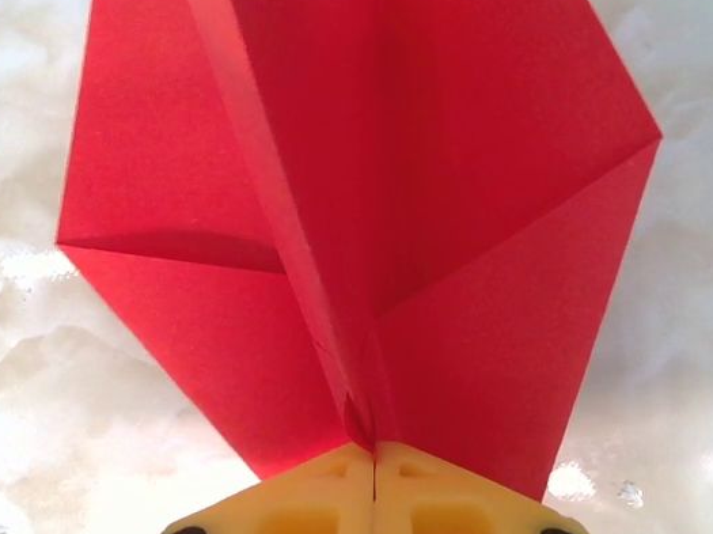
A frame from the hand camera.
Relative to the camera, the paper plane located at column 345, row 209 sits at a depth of 108 mm.
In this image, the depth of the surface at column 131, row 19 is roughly 108 mm.
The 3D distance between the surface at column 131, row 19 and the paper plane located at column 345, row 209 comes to 58 mm.
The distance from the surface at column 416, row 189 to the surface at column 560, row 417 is 59 mm.
